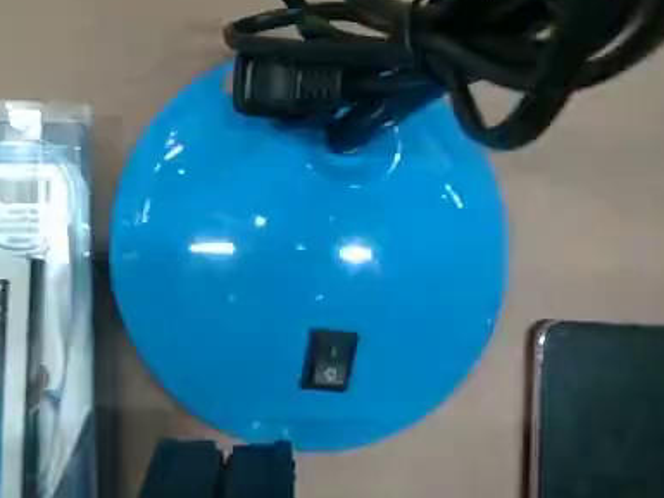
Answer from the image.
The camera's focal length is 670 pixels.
the small black switch at x=332, y=359 camera depth	19.9 cm.
Euclidean the small black switch at x=332, y=359–the black phone at x=623, y=454	13.0 cm.
which nearer pixel x=469, y=412 or pixel x=175, y=397	Pixel x=175, y=397.
excess range of pixel x=659, y=200 relative to pixel x=85, y=104	5.5 cm.
sensor-to-black phone at x=623, y=454 distance	25.6 cm.
pixel x=206, y=214 depth from viewpoint	21.5 cm.
pixel x=397, y=367 distance to camera	23.2 cm.
